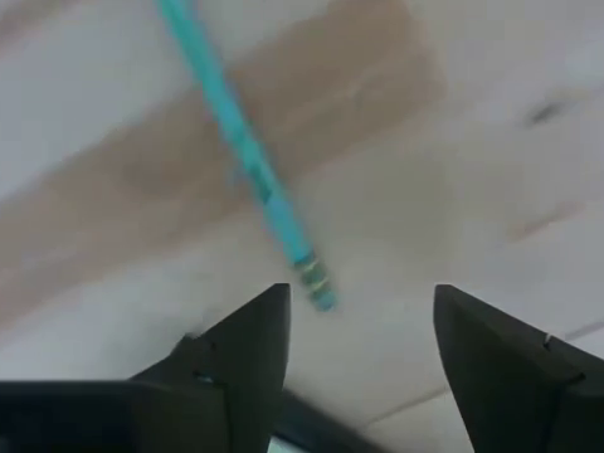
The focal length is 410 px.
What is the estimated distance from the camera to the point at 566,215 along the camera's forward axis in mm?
127

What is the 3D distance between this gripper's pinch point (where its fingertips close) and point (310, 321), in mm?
41

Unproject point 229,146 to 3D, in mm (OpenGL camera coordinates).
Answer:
(-23, 25, -131)

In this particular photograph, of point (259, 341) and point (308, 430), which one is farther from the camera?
point (308, 430)

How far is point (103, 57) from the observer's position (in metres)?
0.127

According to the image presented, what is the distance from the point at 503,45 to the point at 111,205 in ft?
0.436

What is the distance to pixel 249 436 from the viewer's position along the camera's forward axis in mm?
71

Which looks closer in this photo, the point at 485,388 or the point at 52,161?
the point at 485,388

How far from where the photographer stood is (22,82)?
5.15 inches

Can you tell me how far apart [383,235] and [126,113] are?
90 millimetres

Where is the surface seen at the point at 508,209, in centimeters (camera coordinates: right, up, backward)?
(6.7, 0.6, -12.8)

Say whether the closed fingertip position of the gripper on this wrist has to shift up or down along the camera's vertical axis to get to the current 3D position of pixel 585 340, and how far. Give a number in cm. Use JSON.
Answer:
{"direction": "down", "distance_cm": 2.1}

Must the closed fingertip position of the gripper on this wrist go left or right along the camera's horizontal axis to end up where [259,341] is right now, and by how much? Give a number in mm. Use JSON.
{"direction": "left", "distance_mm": 24}

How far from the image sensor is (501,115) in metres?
0.121

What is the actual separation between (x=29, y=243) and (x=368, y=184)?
11.8 centimetres

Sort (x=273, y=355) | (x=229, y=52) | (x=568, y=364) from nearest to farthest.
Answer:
(x=568, y=364)
(x=273, y=355)
(x=229, y=52)

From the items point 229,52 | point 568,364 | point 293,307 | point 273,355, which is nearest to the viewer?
point 568,364

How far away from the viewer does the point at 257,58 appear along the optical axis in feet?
0.404

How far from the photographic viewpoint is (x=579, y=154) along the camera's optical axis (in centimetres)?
12.2

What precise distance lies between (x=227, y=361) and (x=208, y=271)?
81 mm

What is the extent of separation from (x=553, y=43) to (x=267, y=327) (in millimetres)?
114

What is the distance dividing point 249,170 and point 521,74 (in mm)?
87

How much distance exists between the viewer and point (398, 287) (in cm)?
13.8

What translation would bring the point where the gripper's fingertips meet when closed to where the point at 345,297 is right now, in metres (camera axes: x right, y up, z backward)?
(-0.002, -0.005, -0.033)

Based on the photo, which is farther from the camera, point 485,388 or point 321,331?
point 321,331

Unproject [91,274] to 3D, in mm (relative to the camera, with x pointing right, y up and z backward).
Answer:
(-74, -17, -147)

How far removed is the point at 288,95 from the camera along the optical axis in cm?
12.5
